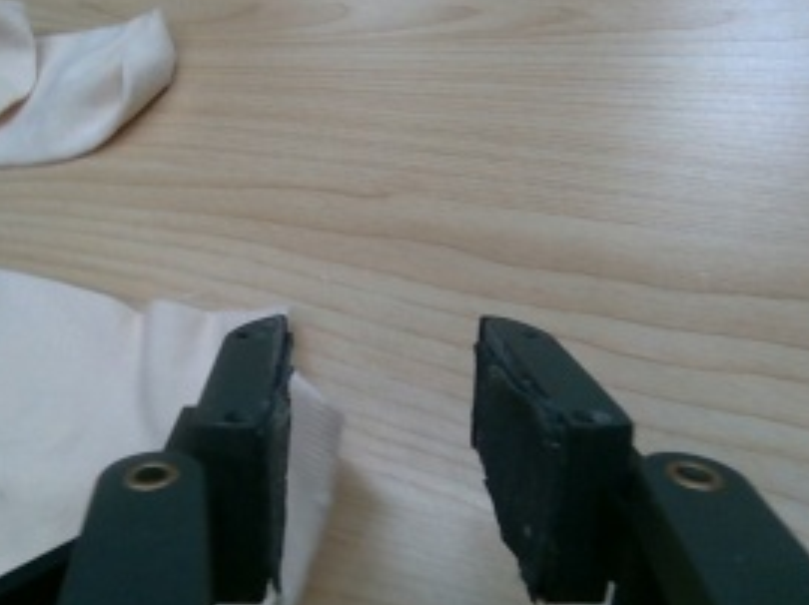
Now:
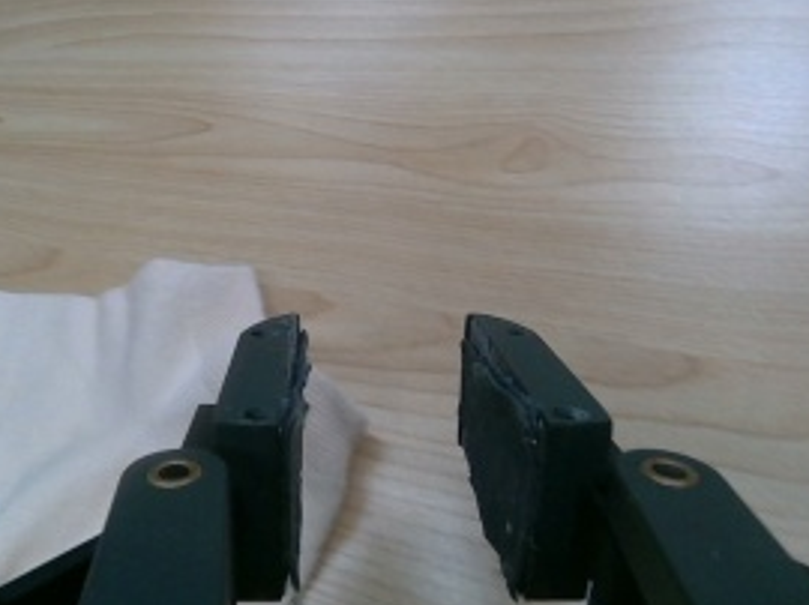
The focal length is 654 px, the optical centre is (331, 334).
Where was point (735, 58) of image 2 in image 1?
out of view
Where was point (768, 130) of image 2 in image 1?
out of view
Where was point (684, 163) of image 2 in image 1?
out of view
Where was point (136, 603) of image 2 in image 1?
on the gripper
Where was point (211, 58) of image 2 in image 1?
out of view
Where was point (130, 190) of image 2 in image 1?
out of view
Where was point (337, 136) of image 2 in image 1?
out of view
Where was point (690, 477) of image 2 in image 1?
on the gripper
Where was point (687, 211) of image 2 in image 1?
out of view
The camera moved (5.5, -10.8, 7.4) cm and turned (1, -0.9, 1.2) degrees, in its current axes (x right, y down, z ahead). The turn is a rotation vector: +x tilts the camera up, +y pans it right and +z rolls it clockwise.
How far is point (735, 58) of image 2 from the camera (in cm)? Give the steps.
Same point in image 1: out of view, so can't triangulate
Depth by eye ≈ 17.9 cm
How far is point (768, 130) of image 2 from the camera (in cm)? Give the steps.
Same point in image 1: out of view, so can't triangulate
Depth by eye ≈ 16.2 cm
